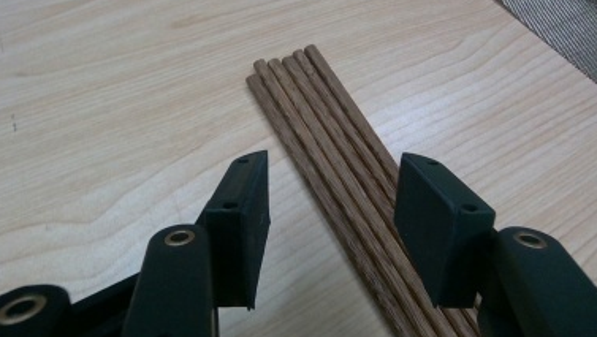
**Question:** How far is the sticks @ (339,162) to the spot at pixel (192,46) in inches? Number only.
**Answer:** 4.6

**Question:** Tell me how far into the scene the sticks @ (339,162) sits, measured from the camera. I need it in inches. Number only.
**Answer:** 6.3

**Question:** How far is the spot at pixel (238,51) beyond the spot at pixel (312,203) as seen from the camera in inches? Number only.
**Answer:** 1.9

